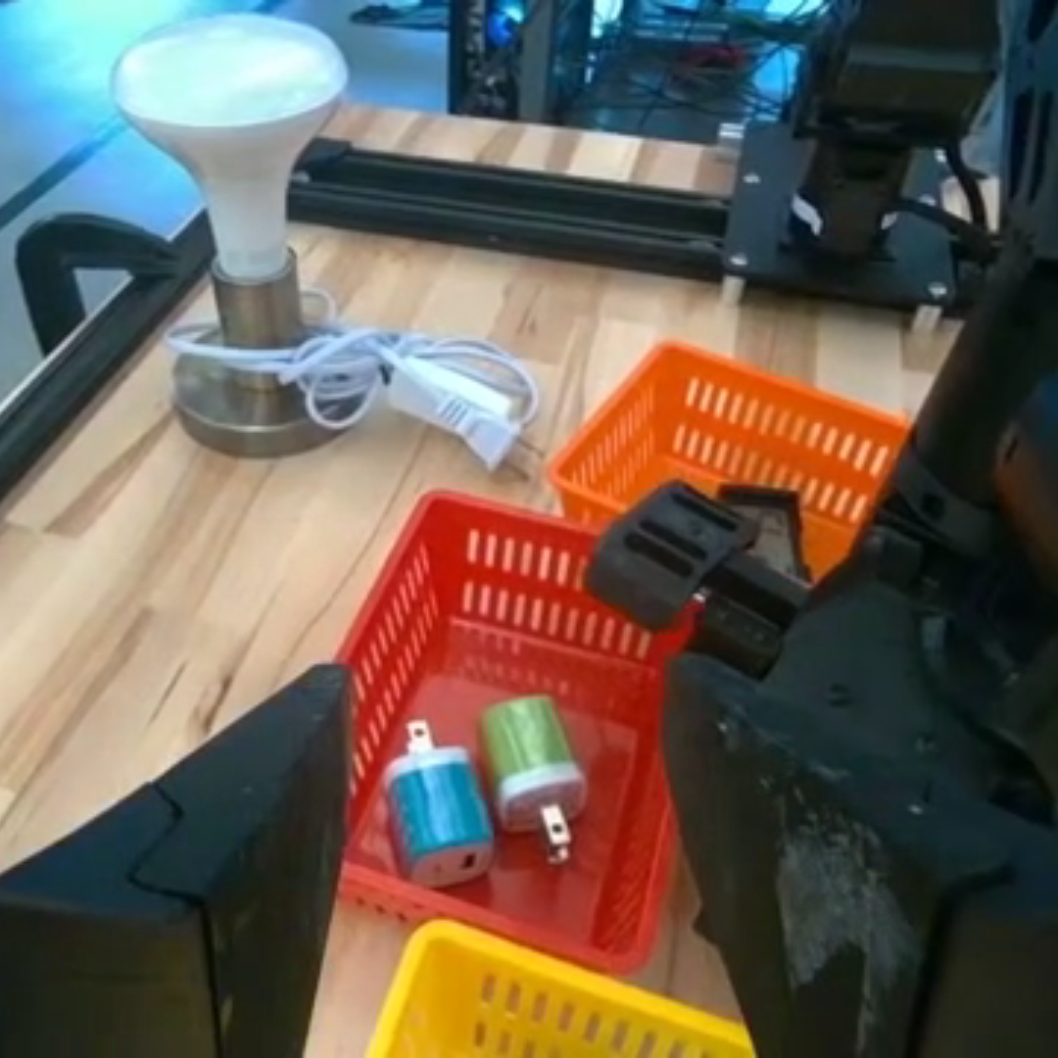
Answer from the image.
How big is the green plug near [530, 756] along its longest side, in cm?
Maybe 5.4 centimeters.
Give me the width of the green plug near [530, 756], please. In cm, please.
I'd estimate 2.9 centimeters.
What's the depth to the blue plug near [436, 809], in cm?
Roughly 29.7 centimeters.
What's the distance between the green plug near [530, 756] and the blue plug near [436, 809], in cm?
Somewhere around 3.6 centimeters.
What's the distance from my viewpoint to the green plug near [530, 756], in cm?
Around 30.9 centimeters.
